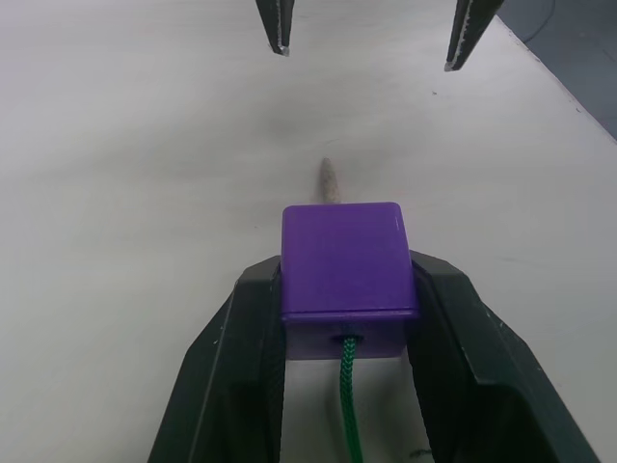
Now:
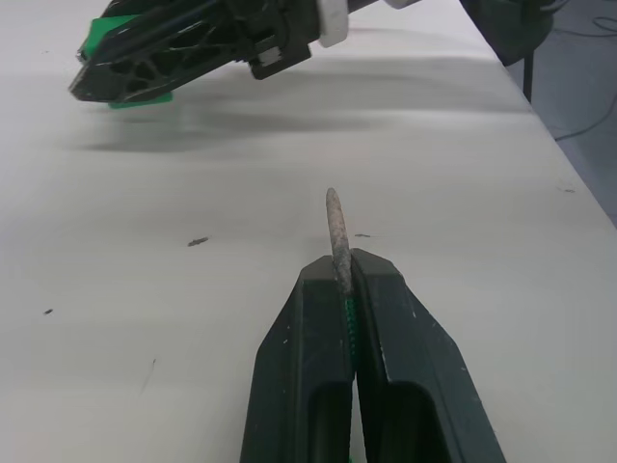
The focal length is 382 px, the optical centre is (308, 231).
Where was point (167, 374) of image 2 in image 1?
out of view
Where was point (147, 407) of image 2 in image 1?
out of view
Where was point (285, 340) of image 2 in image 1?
on the gripper
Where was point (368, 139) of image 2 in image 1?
hidden
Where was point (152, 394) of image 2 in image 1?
out of view
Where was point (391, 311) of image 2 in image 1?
on the gripper
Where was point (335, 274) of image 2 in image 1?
on the gripper
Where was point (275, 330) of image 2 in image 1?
on the gripper
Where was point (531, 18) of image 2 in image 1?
out of view
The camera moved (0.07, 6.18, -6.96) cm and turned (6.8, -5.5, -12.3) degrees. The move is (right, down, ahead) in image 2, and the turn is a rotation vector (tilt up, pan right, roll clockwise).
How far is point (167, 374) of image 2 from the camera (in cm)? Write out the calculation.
Match in image 1: out of view, so can't triangulate
Estimated depth ≈ 10.7 cm
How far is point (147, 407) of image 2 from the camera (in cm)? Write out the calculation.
Match in image 1: out of view, so can't triangulate
Estimated depth ≈ 10.1 cm
